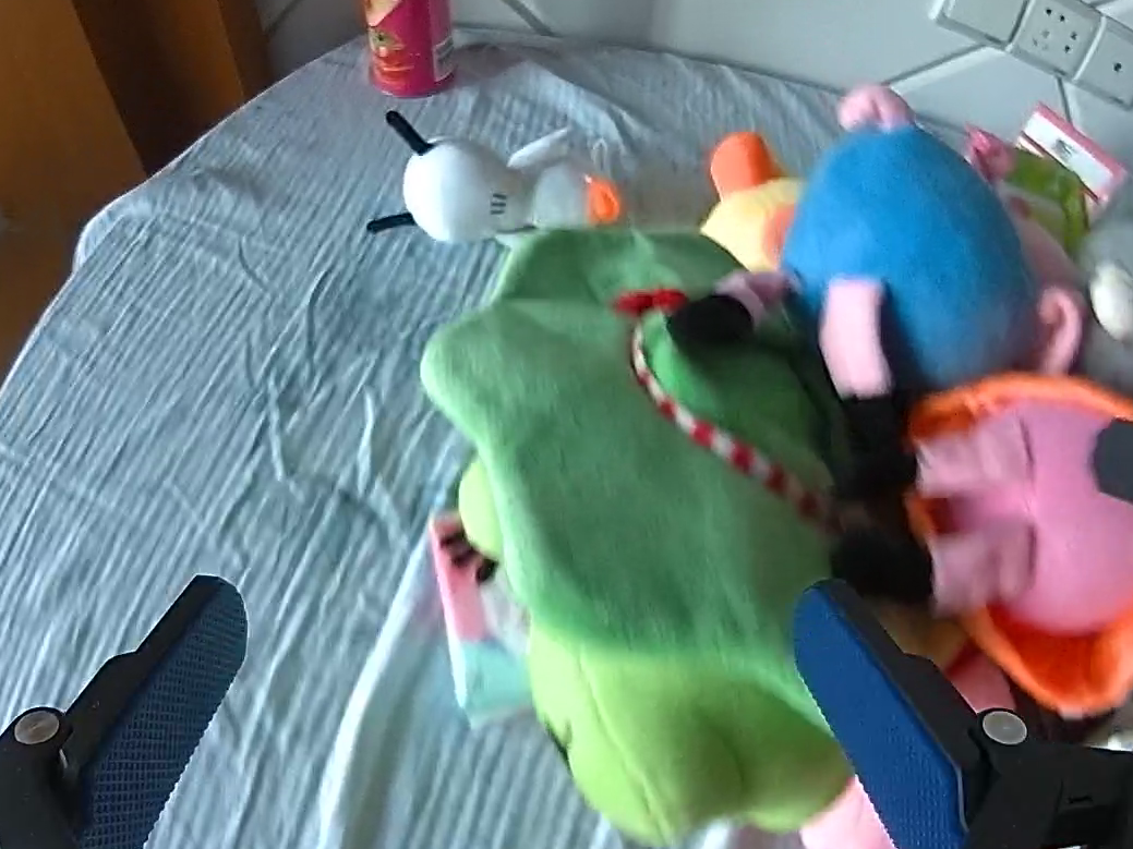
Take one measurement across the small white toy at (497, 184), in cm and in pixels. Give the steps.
Physical span: about 12.8 cm
Opposite edges: (403, 175), (618, 197)
Span in the image = sqrt((618 - 403)^2 + (197 - 175)^2) = 216 px
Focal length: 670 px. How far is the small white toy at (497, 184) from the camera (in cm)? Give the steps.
Depth = focal length * physical span / span in the image = 670 * 12.8 / 216 = 39.7 cm
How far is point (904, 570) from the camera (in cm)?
15.7
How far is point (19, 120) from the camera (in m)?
0.523
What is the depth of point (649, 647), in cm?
14.5
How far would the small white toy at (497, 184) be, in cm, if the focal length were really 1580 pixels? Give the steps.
Depth = focal length * physical span / span in the image = 1580 * 12.8 / 216 = 93.6 cm
